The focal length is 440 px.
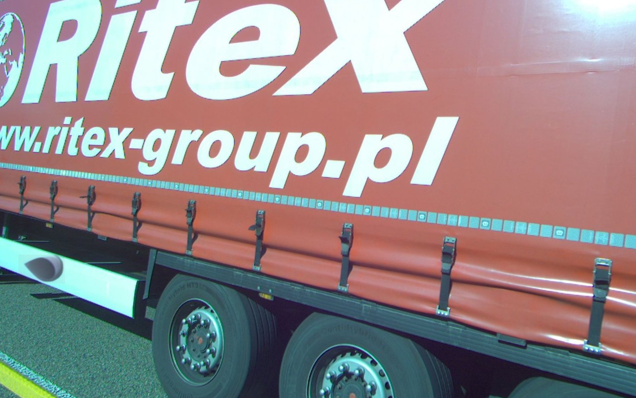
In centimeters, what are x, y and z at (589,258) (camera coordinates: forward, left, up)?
(211, -138, -29)

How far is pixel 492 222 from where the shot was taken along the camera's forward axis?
6.48ft

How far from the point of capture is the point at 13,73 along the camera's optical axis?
5.08 metres

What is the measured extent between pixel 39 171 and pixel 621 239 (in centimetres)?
494

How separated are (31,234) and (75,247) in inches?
44.5

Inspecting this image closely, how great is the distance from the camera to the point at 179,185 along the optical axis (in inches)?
129

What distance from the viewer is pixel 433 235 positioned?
8.47 ft

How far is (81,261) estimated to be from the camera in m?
7.64

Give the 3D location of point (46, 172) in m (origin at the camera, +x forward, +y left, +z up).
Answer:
(4.52, 2.56, 0.23)

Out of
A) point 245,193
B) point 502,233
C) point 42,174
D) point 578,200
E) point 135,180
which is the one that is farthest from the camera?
point 42,174

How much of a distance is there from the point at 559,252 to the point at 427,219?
0.72 metres

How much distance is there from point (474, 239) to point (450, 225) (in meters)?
0.39

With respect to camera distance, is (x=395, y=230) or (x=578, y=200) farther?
(x=395, y=230)

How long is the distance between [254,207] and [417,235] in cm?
121

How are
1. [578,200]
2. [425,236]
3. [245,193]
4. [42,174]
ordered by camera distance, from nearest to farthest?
[578,200], [425,236], [245,193], [42,174]

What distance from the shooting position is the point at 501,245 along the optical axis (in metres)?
2.33

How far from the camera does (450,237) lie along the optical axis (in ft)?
8.29

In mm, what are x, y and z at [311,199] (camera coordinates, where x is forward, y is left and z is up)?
(2574, 30, -9)

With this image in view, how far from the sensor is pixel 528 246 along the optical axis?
220 centimetres

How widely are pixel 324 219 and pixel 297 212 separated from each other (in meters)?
0.18

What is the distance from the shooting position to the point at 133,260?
4.38 m

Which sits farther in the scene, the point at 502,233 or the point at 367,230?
the point at 367,230

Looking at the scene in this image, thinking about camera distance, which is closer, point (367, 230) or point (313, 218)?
point (367, 230)
